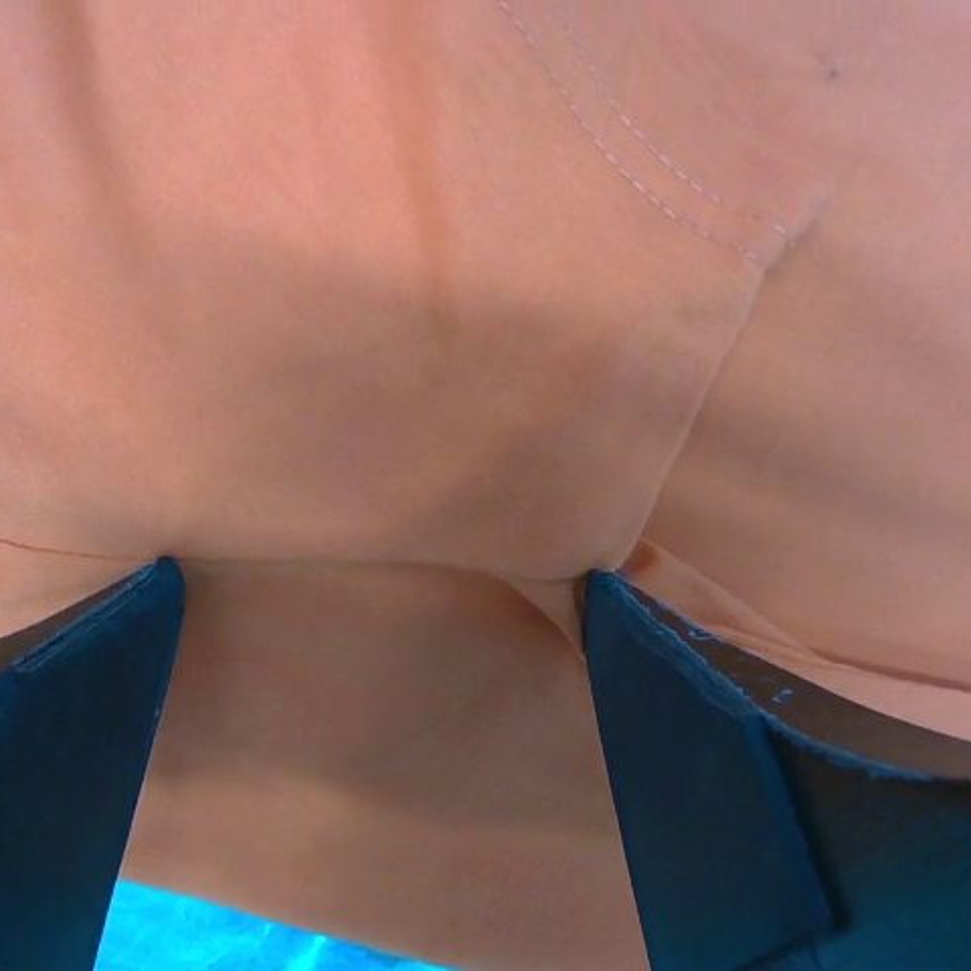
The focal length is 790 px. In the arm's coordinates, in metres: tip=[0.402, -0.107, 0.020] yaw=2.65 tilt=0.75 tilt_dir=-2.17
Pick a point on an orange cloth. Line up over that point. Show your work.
Orange cloth: pixel (401, 314)
Going straight down, the gripper lands at: (376, 576)
Error right in the picture: about 0.004 m
Error up in the picture: about 0.050 m
Picture right, in the arm's axes = (cos(yaw), sin(yaw)) = (cos(2.65), sin(2.65)) = (-0.882, 0.472)
Picture up, in the arm's axes = (-sin(yaw), cos(yaw)) = (-0.472, -0.882)
Move = error right * picture right + error up * picture up = 0.004 * (-0.882, 0.472) + 0.050 * (-0.472, -0.882) = (-0.027, -0.042) m
New position = tip + move = (0.402, -0.107) + (-0.027, -0.042) = (0.375, -0.149) m
Distance to move = sqrt((-0.027)^2 + (-0.042)^2) = 0.050 m
Lined up to begin with (within 0.02 m)? 0.050 >= 0.02, so no
